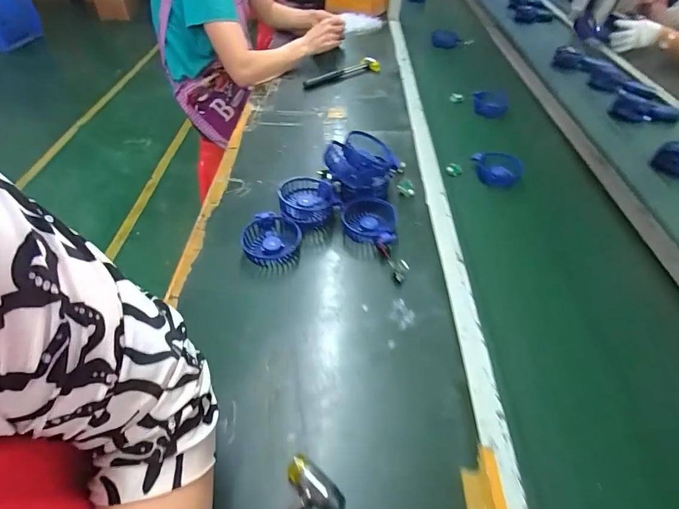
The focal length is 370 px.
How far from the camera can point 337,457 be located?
39.5 cm

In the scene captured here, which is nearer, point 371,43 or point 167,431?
point 167,431

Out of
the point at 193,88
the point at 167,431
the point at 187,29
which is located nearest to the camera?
the point at 167,431

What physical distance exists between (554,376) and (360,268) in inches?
19.42

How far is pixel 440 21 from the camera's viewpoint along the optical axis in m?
1.281

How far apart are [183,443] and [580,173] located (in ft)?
2.829

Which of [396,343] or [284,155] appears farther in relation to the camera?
[284,155]

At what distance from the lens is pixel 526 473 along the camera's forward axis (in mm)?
717

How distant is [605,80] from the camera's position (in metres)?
1.098

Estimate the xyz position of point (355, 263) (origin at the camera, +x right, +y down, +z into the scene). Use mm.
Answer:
(26, 15, 588)

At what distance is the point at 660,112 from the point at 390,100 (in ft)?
2.295

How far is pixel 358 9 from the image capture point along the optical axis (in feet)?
4.222

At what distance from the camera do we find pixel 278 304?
0.527m

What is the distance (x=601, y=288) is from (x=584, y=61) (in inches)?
31.49

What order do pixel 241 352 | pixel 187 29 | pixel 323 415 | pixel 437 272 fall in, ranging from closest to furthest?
1. pixel 323 415
2. pixel 241 352
3. pixel 437 272
4. pixel 187 29

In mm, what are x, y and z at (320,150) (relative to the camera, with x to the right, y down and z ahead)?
(-40, -214, 768)

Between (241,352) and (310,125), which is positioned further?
(310,125)

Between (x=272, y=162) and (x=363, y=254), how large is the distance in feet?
1.015

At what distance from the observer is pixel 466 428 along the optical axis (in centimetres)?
41.6

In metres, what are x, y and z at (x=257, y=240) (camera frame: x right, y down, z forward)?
(-0.130, -0.022, 0.591)

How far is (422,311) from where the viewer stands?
0.519 m

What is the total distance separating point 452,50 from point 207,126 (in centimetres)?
80.8

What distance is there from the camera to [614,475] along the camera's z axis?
64.7 cm
